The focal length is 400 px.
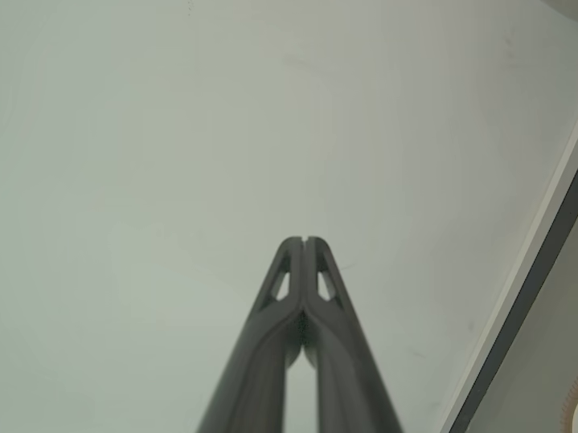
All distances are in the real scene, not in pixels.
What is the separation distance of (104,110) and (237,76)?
0.598ft

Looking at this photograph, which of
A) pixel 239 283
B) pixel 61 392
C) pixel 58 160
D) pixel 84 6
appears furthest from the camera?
pixel 61 392

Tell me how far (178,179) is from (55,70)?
19.9 centimetres

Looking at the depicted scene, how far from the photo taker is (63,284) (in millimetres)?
663

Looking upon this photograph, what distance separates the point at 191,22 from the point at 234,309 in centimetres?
45.1

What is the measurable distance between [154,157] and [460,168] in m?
0.44

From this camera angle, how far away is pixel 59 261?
640 millimetres

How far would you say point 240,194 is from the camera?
58.2 centimetres

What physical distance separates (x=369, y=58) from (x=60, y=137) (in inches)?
16.70

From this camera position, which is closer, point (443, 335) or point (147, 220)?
point (147, 220)

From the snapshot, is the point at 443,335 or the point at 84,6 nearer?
the point at 84,6

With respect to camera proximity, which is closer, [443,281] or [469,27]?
[469,27]

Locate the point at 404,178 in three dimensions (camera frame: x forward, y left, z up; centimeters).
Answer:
(57.2, -16.9, 5.6)

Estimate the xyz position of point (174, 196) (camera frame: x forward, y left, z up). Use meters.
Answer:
(0.582, 0.170, 0.029)

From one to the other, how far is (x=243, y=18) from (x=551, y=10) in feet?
1.25

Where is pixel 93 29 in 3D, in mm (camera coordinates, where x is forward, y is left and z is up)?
(476, 235, 224)

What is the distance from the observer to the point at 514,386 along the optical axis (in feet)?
2.38

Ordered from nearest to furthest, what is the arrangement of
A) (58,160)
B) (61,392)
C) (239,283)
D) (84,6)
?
(84,6) < (58,160) < (239,283) < (61,392)

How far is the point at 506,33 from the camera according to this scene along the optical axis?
1.571 feet

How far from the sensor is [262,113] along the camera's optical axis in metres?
0.53

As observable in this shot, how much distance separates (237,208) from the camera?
592 mm

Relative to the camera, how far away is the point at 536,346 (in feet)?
2.21

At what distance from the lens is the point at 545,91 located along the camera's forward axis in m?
0.51
